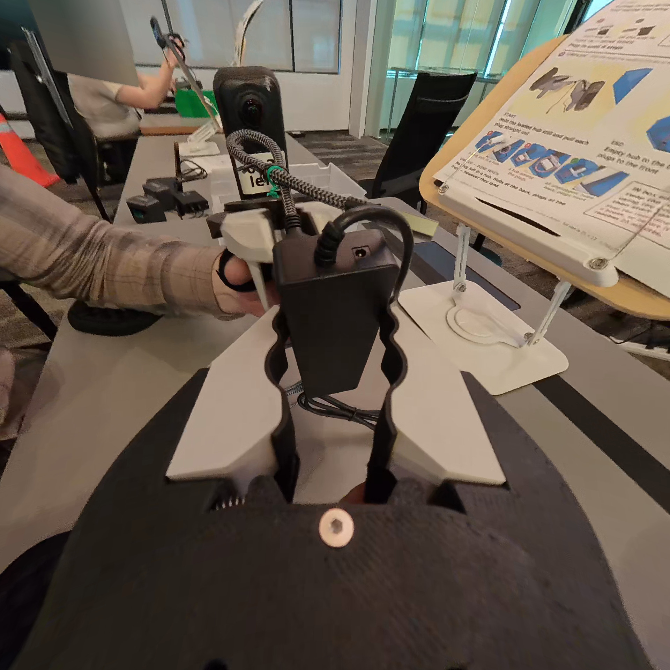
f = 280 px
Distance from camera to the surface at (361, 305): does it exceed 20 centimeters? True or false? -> false
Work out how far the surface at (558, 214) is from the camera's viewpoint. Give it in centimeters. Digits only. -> 26.7
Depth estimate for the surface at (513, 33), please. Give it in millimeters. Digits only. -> 4851
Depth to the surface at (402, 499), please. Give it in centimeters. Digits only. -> 5.7
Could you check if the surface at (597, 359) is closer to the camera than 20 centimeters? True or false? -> false
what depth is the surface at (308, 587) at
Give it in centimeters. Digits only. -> 4.3
